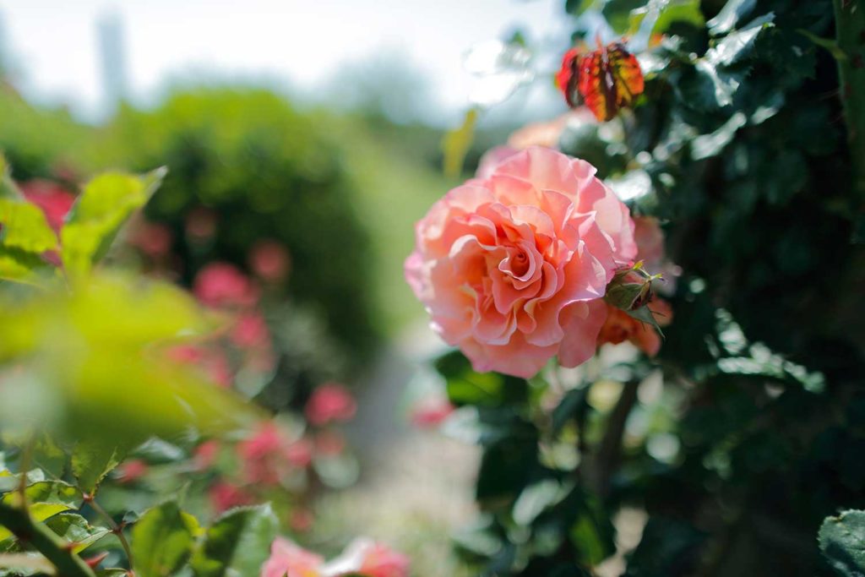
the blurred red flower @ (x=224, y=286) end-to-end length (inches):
3.7
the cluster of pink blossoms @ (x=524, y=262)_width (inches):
3.9
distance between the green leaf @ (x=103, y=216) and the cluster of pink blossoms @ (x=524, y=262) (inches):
6.1
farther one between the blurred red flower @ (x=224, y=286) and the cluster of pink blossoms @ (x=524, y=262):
blurred red flower
